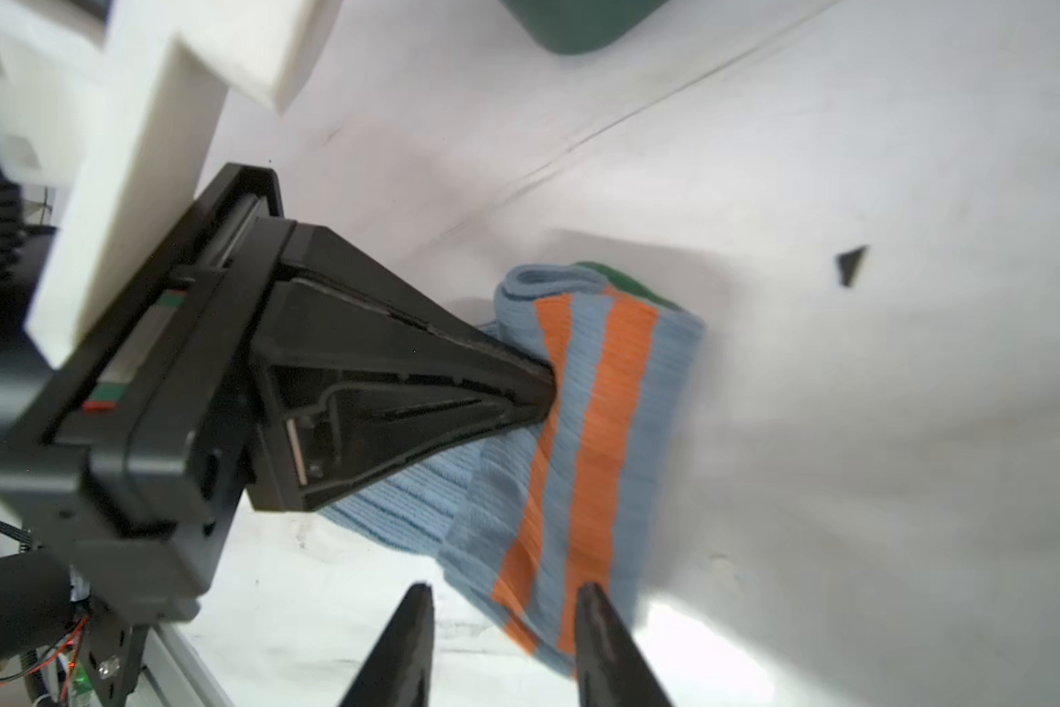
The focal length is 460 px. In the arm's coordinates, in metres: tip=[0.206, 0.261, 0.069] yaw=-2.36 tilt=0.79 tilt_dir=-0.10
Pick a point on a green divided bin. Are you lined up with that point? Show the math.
Green divided bin: at (577, 4)
Spot straight below the gripper: (559, 563)
Error right in the picture ≈ 0.011 m
Error up in the picture ≈ 0.144 m
Picture right, in the arm's axes = (cos(yaw), sin(yaw)) = (cos(-2.36), sin(-2.36)) = (-0.710, -0.704)
Picture up, in the arm's axes = (-sin(yaw), cos(yaw)) = (0.704, -0.710)
Move = error right × picture right + error up × picture up = 0.011 × (-0.710, -0.704) + 0.144 × (0.704, -0.710) = (0.094, -0.110) m
Goal = tip + move = (0.206, 0.261) + (0.094, -0.110) = (0.300, 0.151) m
Length of the move = √(0.094² + (-0.110)²) = 0.145 m
Lined up (within 0.02 m)? 0.145 ≥ 0.02, so no
